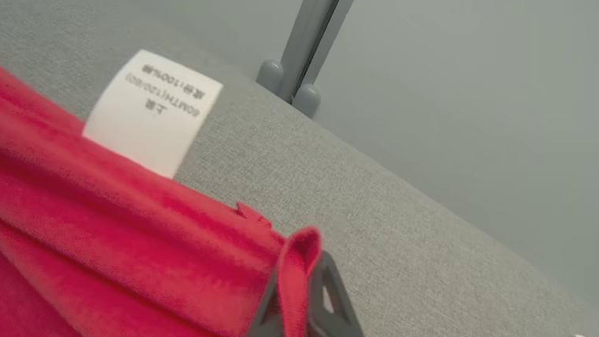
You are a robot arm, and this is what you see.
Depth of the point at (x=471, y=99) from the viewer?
52.8 centimetres
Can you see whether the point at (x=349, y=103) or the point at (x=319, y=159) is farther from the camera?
The point at (x=349, y=103)
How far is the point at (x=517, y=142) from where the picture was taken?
52.6 centimetres
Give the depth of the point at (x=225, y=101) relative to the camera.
27.3 centimetres
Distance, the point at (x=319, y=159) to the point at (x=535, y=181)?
41.1 centimetres
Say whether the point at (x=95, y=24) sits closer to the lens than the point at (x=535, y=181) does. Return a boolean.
True
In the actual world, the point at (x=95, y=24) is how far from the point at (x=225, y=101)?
10.2 centimetres
